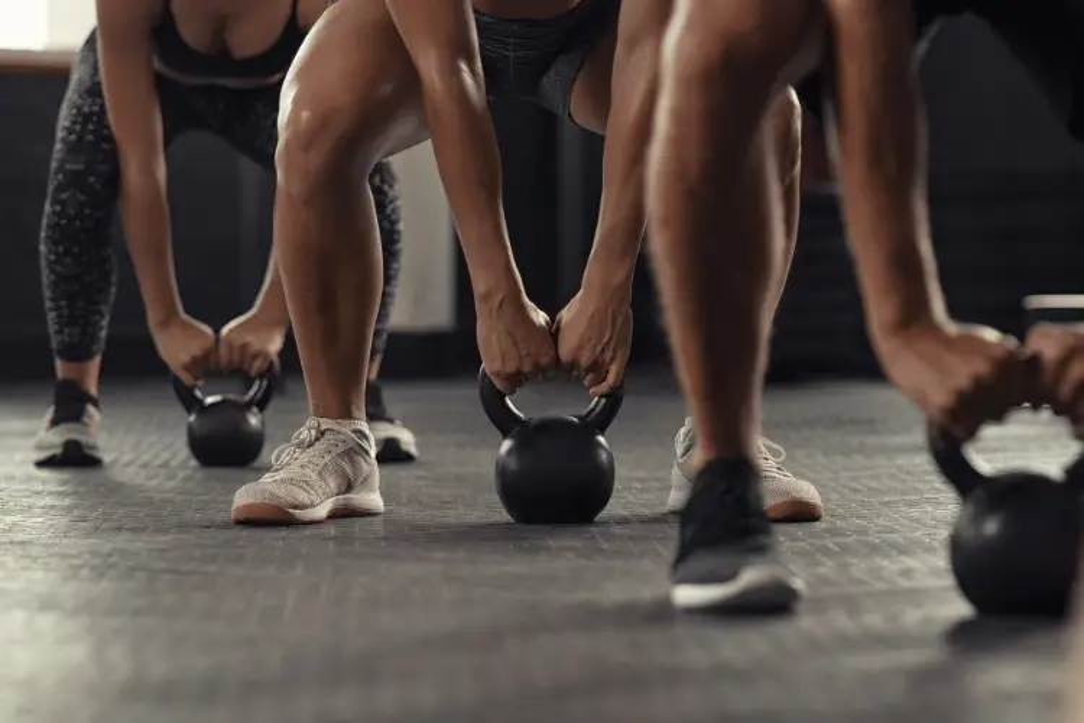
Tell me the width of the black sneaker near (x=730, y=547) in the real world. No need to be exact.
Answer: I'd say 0.1 meters.
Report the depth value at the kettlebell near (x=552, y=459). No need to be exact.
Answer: Somewhere near 3.5 meters.
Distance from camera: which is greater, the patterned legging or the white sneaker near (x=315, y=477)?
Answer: Farther: the patterned legging
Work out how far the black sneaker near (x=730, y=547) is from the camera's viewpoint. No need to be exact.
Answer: The black sneaker near (x=730, y=547) sits about 2.8 meters away.
